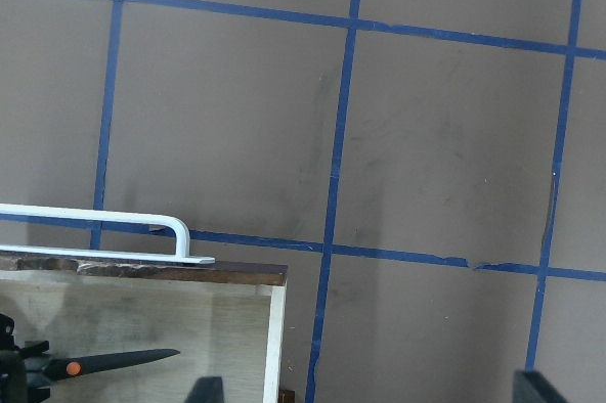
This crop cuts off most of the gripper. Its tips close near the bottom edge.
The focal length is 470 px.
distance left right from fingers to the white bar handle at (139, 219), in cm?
15.0 cm to the left.
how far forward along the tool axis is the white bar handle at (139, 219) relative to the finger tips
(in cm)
18.5 cm.
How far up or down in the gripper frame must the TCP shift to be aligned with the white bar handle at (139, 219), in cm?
3.5 cm up.
